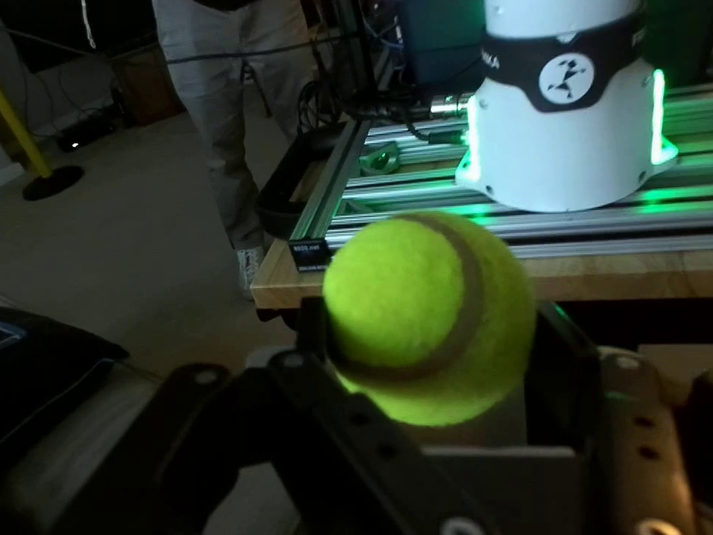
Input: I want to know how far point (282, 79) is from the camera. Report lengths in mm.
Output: 1456 mm
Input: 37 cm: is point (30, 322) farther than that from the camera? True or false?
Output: true
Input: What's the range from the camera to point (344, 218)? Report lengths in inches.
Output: 21.4 in
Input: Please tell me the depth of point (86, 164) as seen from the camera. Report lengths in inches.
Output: 127.7 in
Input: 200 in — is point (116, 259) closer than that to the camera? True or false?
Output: true
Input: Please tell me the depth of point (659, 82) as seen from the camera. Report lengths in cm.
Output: 45.4 cm
